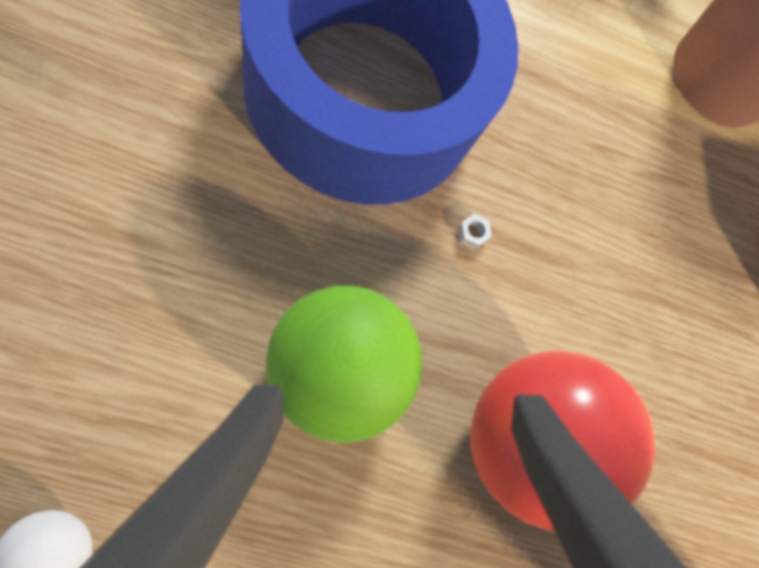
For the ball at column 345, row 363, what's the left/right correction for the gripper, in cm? 1.7 cm to the left
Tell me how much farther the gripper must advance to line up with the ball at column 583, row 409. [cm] 4.8 cm
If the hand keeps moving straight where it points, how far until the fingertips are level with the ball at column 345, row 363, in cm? 4.4 cm
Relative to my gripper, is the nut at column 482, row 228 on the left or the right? right
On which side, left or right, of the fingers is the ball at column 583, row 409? right
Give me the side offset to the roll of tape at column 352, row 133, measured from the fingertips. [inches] 0.7 in to the left
